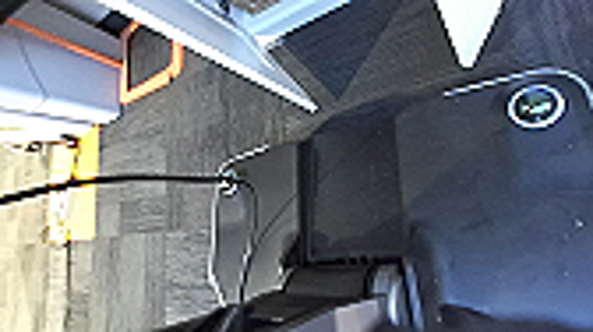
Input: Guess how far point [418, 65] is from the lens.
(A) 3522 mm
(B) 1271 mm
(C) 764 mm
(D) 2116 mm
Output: C
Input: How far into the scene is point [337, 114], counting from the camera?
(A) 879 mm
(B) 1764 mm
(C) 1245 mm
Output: A
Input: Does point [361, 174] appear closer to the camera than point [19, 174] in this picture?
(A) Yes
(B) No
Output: A
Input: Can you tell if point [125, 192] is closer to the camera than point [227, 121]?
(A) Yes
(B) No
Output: B
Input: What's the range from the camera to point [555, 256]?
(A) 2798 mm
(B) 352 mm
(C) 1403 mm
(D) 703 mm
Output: B
